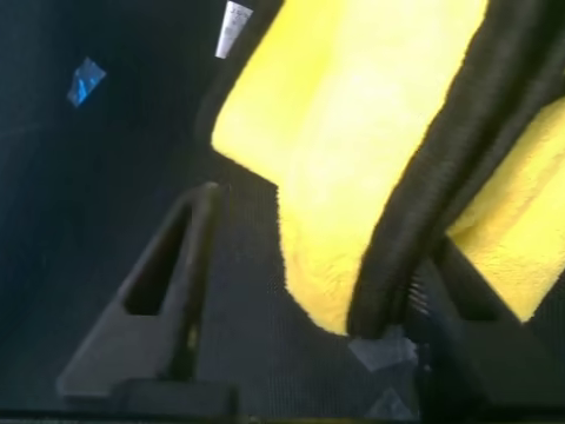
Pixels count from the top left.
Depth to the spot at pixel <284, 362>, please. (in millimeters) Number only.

173

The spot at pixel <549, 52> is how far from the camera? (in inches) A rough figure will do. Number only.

3

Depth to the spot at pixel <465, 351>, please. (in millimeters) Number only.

74

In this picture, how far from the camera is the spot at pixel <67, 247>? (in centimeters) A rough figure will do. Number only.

21

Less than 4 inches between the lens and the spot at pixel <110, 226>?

No.

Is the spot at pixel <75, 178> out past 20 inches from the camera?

No.

